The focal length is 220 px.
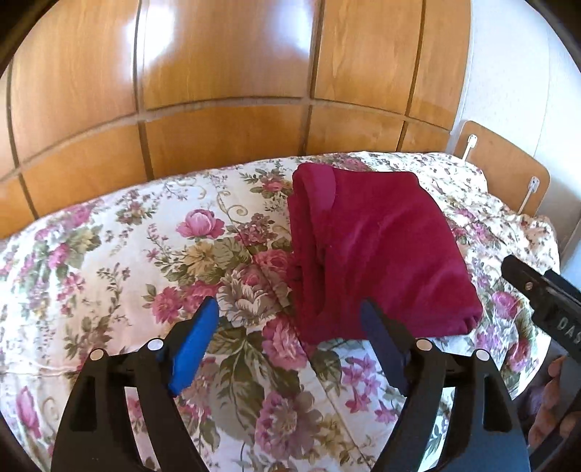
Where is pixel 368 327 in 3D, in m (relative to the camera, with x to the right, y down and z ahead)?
(0.037, 0.039, 0.095)

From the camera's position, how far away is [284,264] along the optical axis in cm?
25.1

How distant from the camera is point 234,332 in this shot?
183 millimetres

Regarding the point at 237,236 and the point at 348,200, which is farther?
the point at 237,236

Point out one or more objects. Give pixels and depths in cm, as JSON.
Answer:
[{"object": "floral bedspread", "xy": [145, 272], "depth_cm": 21.9}, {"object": "dark red garment", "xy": [377, 254], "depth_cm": 18.9}]

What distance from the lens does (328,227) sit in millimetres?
204

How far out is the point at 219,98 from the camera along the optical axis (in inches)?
15.37

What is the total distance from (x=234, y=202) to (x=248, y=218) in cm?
4.5

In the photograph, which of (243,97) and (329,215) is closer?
(329,215)

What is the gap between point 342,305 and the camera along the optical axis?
0.485ft

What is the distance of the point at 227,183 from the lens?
0.370 meters

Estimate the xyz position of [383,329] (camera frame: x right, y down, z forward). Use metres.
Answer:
(0.038, 0.035, 0.081)

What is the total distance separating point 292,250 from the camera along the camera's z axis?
269mm

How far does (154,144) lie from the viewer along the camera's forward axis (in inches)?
15.30

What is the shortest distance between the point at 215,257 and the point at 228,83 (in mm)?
381

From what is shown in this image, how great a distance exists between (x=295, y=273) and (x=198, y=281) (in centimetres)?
10.5

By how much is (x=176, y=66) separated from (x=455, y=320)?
1.972 ft

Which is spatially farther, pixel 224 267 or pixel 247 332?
pixel 224 267
